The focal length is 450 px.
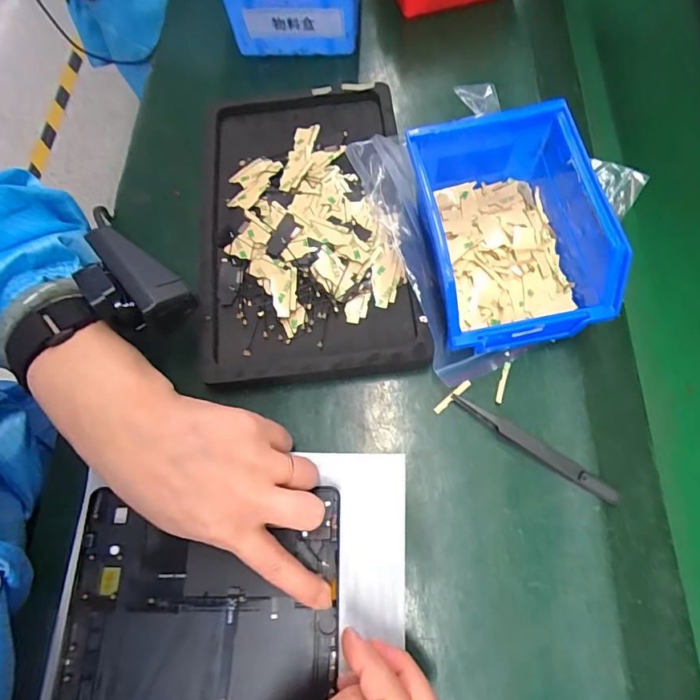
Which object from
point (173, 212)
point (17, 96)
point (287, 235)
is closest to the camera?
point (287, 235)

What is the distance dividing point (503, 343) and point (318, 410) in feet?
0.429

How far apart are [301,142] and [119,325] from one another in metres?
0.222

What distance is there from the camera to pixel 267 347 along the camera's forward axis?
312 mm

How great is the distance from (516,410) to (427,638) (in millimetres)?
145

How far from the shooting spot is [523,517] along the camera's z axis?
27.7 centimetres

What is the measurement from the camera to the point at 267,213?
350mm

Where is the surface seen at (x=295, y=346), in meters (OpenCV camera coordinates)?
(-0.037, -0.002, 0.309)

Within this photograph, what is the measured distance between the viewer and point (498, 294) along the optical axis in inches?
11.95

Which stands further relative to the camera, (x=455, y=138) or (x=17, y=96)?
(x=17, y=96)

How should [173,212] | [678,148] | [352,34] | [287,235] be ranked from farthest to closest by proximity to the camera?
1. [678,148]
2. [352,34]
3. [173,212]
4. [287,235]

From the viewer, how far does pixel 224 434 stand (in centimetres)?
24.6

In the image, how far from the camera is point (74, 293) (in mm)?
264

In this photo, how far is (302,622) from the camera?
264mm

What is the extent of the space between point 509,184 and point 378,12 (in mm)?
438

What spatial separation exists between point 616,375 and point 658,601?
0.441ft

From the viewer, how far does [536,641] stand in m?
0.256

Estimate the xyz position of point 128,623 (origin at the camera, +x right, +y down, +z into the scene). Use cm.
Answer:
(-12.8, 15.9, 26.9)

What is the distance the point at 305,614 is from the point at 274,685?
0.038 meters

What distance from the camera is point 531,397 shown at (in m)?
0.299

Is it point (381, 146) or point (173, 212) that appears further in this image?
point (173, 212)

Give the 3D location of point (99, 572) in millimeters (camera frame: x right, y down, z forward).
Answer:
(-151, 134, 279)

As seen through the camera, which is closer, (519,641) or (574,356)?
(519,641)
